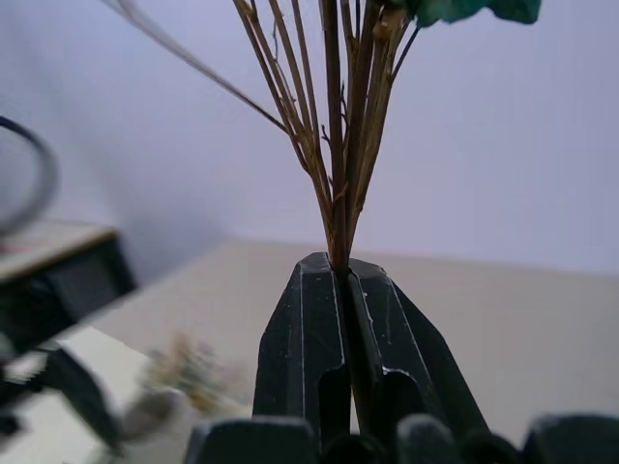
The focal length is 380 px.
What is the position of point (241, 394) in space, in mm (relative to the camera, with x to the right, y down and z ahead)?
(-74, 189, 437)

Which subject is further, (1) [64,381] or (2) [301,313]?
(1) [64,381]

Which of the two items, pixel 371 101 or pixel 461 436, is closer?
pixel 461 436

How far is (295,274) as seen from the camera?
0.084 metres

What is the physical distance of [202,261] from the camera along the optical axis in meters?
0.860

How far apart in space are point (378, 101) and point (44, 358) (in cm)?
22.4

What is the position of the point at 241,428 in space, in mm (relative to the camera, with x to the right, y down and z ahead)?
(-8, 25, 48)

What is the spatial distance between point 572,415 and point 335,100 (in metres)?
0.067

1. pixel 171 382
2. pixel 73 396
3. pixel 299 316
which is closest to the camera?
pixel 299 316

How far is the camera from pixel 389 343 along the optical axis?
64mm

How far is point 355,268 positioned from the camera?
85mm

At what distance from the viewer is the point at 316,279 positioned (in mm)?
80

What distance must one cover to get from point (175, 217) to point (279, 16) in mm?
964

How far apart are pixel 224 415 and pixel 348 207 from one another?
402 mm

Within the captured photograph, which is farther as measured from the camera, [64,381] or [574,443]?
[64,381]

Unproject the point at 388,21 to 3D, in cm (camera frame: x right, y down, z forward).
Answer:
(1.6, -4.1, 7.4)

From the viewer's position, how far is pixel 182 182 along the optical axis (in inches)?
36.63

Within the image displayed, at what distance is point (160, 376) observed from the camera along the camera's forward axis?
483 mm

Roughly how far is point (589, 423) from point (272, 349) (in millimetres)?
44

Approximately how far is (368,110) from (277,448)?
6.3 centimetres

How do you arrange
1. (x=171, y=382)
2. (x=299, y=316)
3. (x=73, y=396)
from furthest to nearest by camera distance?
1. (x=171, y=382)
2. (x=73, y=396)
3. (x=299, y=316)

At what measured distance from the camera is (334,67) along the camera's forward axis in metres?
0.081

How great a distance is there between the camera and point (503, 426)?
35.9cm
